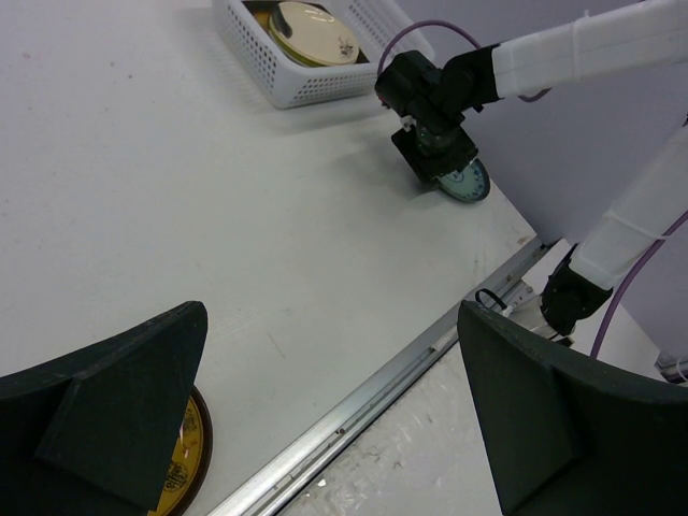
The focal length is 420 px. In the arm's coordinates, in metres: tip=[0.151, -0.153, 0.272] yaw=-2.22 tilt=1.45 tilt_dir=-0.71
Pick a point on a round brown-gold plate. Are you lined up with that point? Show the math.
Round brown-gold plate: at (189, 462)
Spot straight below the gripper: (199, 433)
Error right in the picture ≈ -0.004 m
Error up in the picture ≈ -0.023 m
Picture right, in the arm's axes = (cos(yaw), sin(yaw)) = (cos(-2.22), sin(-2.22)) = (-0.605, -0.797)
Picture up, in the arm's axes = (-sin(yaw), cos(yaw)) = (0.797, -0.605)
Move = error right * picture right + error up * picture up = -0.004 * (-0.605, -0.797) + (-0.023) * (0.797, -0.605) = (-0.016, 0.017) m
Goal = tip + move = (0.151, -0.153) + (-0.016, 0.017) = (0.135, -0.136) m
Distance to move = sqrt((-0.016)^2 + 0.017^2) = 0.023 m
Lined up (within 0.02 m)? 0.023 >= 0.02, so no
